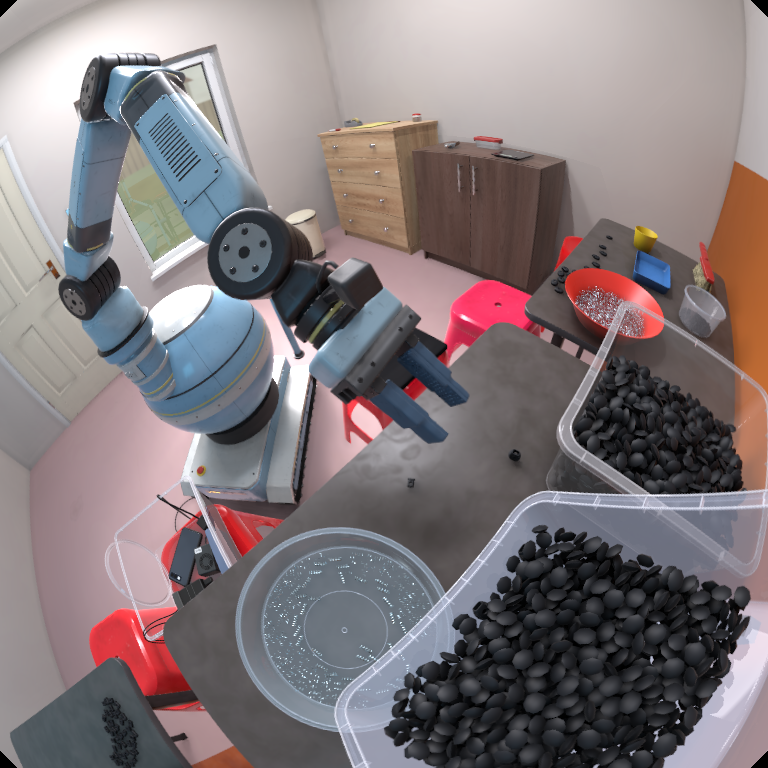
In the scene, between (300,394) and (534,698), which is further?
(300,394)

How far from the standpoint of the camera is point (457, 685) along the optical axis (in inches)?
6.94

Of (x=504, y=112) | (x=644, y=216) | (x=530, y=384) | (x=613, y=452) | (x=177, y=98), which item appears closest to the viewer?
(x=177, y=98)

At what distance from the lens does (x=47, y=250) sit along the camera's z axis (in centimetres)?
109.8

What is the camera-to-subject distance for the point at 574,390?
45.3 cm

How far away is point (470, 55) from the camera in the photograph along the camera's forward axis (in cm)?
111.5

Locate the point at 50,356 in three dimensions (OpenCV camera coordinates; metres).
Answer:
(-2.411, -0.199, 1.402)

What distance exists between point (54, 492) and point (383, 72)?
3.823m

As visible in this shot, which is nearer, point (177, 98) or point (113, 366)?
point (177, 98)

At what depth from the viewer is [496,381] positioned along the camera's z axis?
0.488 m

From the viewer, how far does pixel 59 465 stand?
1441mm

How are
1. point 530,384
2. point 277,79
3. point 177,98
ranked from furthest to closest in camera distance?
1. point 277,79
2. point 530,384
3. point 177,98

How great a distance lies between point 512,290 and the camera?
108.7cm

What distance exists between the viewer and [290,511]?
3.784 feet

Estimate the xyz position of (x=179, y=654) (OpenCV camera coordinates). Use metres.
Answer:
(-0.285, 0.377, 0.265)

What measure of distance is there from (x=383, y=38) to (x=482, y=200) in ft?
5.008

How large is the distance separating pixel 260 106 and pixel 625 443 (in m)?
2.802

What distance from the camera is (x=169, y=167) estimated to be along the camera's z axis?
20.6 centimetres

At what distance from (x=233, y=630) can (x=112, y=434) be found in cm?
201.8

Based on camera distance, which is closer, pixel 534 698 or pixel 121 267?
pixel 534 698

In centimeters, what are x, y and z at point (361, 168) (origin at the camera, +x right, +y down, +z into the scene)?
(-15.8, -150.9, 188.8)

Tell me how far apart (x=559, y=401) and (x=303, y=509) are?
410mm

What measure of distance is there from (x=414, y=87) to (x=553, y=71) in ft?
3.247
